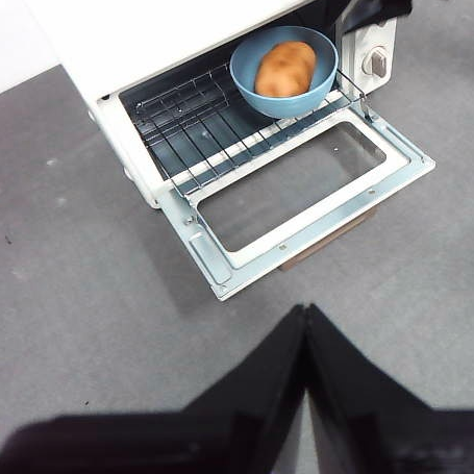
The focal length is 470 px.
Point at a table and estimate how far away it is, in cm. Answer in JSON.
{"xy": [78, 244], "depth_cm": 57.2}
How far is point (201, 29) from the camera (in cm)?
44.1
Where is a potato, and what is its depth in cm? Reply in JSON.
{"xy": [283, 68], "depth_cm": 52.0}
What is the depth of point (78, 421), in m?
0.057
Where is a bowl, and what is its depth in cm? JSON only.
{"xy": [273, 102], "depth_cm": 50.9}
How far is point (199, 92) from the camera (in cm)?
64.0
